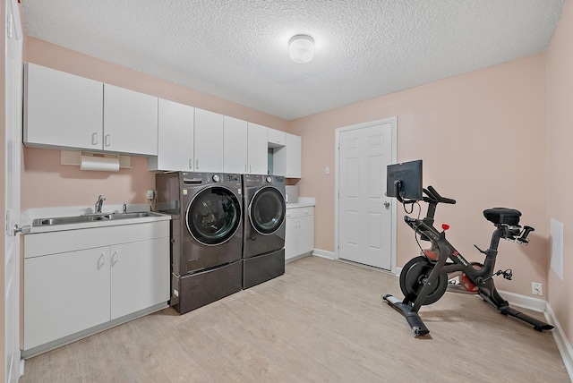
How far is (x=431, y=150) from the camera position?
298 centimetres

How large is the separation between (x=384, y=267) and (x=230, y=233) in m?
2.20

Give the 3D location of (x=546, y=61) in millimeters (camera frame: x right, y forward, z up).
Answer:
(2442, 2283, 1223)

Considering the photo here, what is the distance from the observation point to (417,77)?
2.83 meters

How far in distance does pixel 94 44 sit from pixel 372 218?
3694 millimetres

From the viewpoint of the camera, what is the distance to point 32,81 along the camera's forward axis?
6.01 feet

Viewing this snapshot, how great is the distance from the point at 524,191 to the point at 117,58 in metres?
4.24

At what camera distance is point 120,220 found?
2.06m

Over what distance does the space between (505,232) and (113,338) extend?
338 cm

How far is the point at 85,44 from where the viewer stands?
7.18 feet

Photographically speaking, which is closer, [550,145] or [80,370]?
[80,370]

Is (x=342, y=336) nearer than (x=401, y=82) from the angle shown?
Yes

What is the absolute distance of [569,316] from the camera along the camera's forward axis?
167 centimetres

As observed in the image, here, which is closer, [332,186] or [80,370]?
[80,370]

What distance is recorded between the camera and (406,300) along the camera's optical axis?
7.54 feet

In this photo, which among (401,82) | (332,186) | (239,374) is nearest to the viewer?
(239,374)

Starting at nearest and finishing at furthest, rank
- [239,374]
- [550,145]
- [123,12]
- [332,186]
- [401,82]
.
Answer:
[239,374] → [123,12] → [550,145] → [401,82] → [332,186]

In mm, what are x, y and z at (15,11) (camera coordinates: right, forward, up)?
(-1426, 1280, 950)

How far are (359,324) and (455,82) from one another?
2.82 metres

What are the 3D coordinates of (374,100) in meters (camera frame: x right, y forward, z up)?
(1.26, 3.49, 1.30)

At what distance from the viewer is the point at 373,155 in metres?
3.50

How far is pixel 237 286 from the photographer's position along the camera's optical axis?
2.72 meters

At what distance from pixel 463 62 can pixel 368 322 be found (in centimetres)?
272
